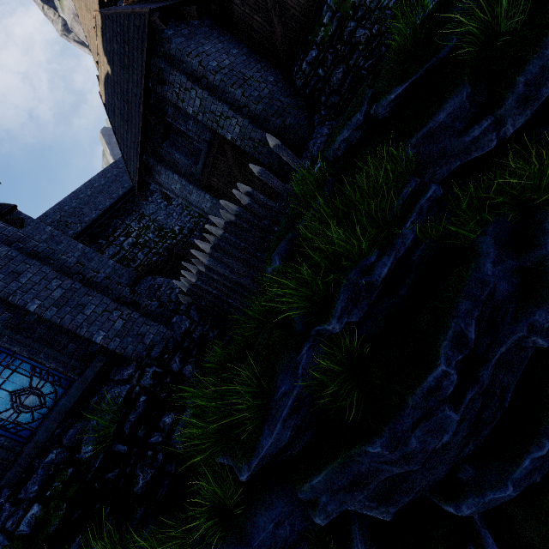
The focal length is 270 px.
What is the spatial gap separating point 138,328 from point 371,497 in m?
5.77

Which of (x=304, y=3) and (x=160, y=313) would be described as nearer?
(x=160, y=313)

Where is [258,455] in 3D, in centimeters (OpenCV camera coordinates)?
(-22, 254, 386)

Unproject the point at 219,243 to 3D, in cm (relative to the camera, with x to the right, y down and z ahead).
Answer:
(-138, -78, 683)

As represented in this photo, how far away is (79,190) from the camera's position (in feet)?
67.4

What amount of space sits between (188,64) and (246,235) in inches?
231

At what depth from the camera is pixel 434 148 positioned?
4.43 m

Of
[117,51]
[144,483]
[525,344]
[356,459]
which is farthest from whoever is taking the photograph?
[117,51]

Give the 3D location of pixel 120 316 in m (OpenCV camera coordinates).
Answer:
(-3.73, 1.01, 6.65)

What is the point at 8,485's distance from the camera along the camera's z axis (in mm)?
4707

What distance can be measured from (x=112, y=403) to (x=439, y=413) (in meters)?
5.91

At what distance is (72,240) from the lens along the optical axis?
1273 centimetres

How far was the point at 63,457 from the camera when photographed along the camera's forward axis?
5012mm

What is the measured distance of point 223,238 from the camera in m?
6.95

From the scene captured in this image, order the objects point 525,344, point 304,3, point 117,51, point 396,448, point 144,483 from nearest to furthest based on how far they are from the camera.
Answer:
point 396,448 → point 525,344 → point 144,483 → point 304,3 → point 117,51

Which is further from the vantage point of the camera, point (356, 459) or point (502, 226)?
point (502, 226)

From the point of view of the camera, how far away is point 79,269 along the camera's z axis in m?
6.91

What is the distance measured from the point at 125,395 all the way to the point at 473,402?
20.4 ft

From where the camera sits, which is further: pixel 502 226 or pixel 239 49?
pixel 239 49

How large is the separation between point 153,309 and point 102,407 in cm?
246

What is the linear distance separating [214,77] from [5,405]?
981 cm

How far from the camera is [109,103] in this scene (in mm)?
11477

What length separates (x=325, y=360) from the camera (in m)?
3.72
